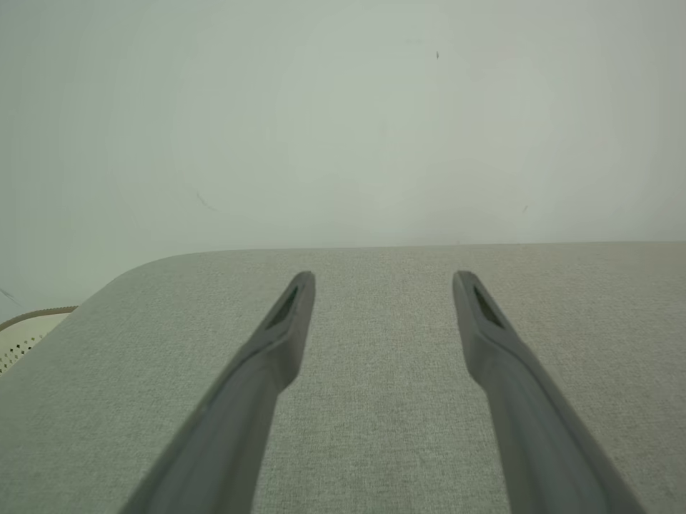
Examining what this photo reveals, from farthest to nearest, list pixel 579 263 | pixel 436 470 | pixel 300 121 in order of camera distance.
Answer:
pixel 300 121 → pixel 579 263 → pixel 436 470

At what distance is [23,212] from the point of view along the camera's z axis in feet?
2.148

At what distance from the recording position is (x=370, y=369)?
268mm

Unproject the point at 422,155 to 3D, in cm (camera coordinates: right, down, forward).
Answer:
(13.0, -16.8, 56.3)

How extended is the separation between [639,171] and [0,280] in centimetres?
121.7

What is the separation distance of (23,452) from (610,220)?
803 millimetres

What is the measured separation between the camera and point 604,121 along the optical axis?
0.517 metres

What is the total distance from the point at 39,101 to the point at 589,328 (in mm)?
808

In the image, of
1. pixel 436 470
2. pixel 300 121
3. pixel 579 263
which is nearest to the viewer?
pixel 436 470

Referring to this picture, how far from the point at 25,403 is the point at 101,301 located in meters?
0.151

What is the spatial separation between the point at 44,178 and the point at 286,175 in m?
0.416

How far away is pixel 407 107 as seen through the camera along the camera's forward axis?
0.533 m

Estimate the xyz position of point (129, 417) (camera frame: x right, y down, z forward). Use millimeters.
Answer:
(-147, 112, 255)

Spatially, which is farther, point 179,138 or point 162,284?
point 179,138

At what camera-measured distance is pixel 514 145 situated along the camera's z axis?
1.790 ft

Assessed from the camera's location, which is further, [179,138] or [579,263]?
[179,138]

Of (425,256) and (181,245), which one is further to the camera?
(181,245)

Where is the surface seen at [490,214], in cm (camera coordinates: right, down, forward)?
(26.1, -7.6, 60.0)

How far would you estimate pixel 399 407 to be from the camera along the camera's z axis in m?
0.238

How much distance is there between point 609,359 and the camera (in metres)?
0.253

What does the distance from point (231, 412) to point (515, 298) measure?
0.321 meters

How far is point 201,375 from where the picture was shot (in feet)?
0.927

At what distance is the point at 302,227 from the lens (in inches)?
24.90
